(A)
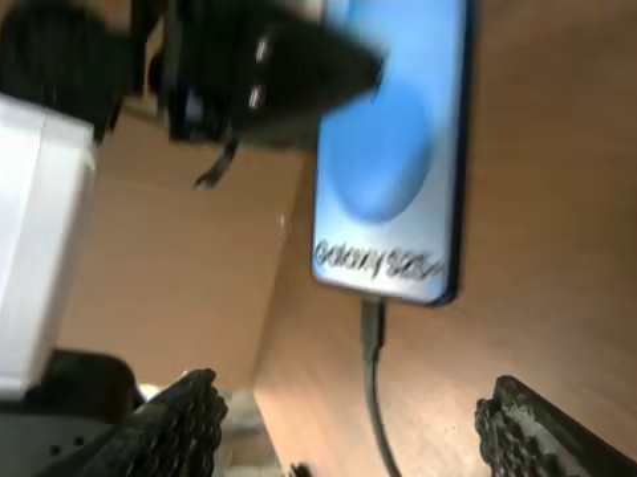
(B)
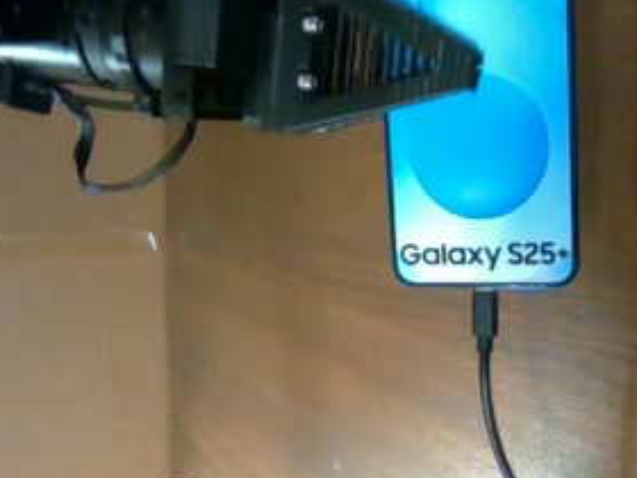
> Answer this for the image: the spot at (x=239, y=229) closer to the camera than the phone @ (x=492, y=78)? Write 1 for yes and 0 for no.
0
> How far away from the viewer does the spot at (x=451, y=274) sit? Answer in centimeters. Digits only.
28
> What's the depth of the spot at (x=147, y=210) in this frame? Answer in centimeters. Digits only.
94
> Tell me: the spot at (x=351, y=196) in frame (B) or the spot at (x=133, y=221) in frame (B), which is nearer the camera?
spot at (x=351, y=196) in frame (B)
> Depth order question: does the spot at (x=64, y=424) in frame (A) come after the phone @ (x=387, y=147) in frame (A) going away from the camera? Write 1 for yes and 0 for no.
1
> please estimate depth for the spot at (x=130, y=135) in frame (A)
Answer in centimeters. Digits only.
83
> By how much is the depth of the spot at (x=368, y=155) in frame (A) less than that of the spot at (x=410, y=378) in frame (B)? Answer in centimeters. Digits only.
27
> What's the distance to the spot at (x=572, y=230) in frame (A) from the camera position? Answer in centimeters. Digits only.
30
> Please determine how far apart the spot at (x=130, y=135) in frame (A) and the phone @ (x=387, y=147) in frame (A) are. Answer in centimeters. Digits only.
78
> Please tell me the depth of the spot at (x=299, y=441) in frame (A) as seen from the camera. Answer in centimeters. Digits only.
67
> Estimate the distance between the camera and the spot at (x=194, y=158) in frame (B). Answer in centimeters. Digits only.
83
